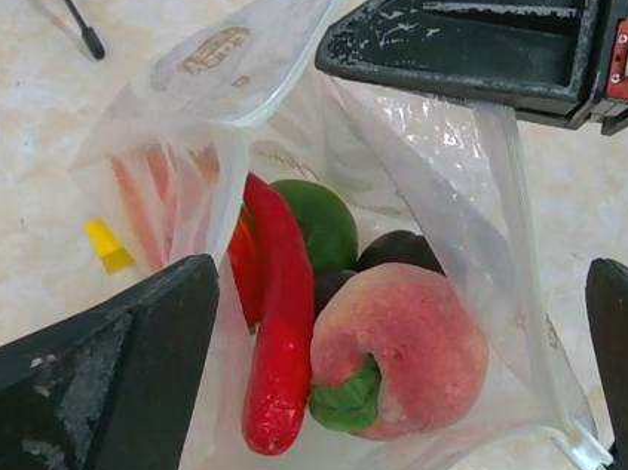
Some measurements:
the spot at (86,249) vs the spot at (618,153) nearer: The spot at (86,249)
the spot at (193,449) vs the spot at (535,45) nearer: The spot at (535,45)
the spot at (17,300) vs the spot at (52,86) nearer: The spot at (17,300)
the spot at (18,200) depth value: 43.3 centimetres
